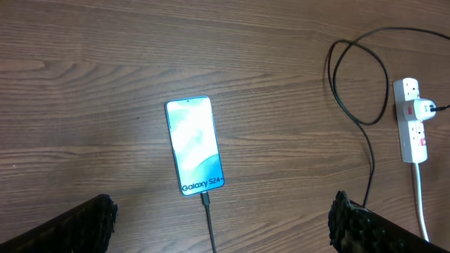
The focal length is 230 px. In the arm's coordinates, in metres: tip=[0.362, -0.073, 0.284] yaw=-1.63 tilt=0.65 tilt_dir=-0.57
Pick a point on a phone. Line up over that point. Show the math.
Phone: at (188, 111)
Going straight down, the gripper lands at: (161, 164)
Gap right in the picture ≈ 0.039 m
Gap up in the picture ≈ 0.086 m
Picture right, in the arm's axes = (cos(yaw), sin(yaw)) = (cos(-1.63), sin(-1.63)) = (-0.059, -0.998)
Picture up, in the arm's axes = (-sin(yaw), cos(yaw)) = (0.998, -0.059)
Move = gap right × picture right + gap up × picture up = 0.039 × (-0.059, -0.998) + 0.086 × (0.998, -0.059) = (0.084, -0.044) m
Goal = tip + move = (0.362, -0.073) + (0.084, -0.044) = (0.446, -0.117) m
Length of the move = √(0.084² + (-0.044)²) = 0.095 m
Lined up already (within 0.02 m)? 0.095 ≥ 0.02, so no
